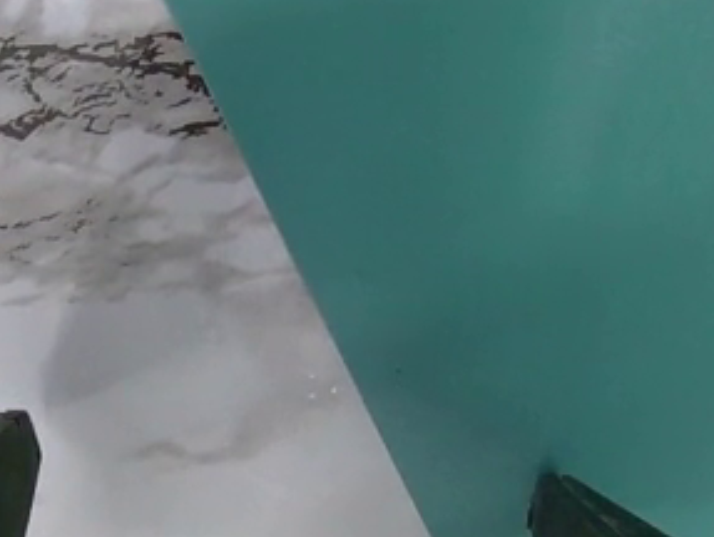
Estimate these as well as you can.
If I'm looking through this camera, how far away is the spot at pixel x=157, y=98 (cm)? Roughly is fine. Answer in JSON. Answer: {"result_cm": 13}
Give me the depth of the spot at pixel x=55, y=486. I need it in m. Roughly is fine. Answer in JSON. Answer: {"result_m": 0.16}
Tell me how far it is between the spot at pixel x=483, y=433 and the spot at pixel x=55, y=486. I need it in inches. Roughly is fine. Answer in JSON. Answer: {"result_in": 3}
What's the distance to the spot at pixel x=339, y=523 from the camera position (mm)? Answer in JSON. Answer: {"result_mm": 159}
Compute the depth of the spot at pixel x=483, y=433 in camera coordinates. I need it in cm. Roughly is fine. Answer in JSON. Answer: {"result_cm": 15}
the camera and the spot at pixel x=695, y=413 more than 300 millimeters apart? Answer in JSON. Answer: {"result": false}
